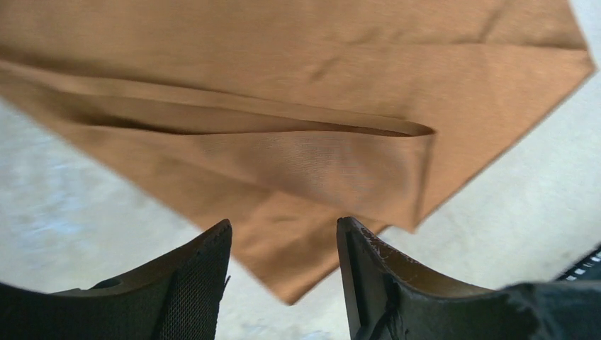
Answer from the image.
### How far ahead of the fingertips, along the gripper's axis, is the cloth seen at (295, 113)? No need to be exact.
The axial distance from the jaws to the cloth seen at (295, 113) is 6 centimeters.

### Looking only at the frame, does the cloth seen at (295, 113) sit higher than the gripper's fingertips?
Yep.

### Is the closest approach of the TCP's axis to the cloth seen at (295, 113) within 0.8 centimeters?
Nope

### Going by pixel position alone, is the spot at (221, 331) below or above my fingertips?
In the 2D image, the spot at (221, 331) is below the fingertips.

